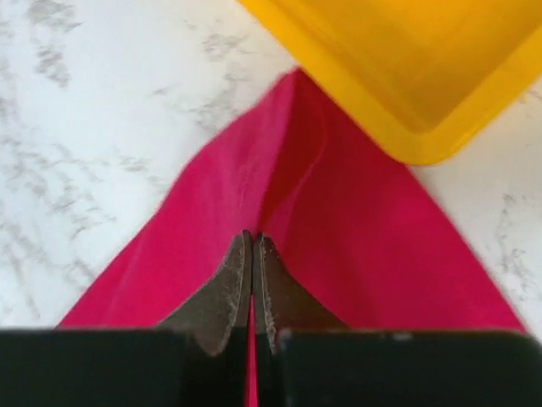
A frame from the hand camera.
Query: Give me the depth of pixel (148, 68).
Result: around 12.4 in
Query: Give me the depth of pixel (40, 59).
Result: around 14.8 in
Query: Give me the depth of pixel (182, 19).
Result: around 11.8 in
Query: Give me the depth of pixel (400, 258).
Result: around 8.9 in
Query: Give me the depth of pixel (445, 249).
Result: around 8.6 in
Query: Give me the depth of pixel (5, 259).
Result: around 15.9 in
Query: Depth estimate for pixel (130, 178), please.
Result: around 12.8 in
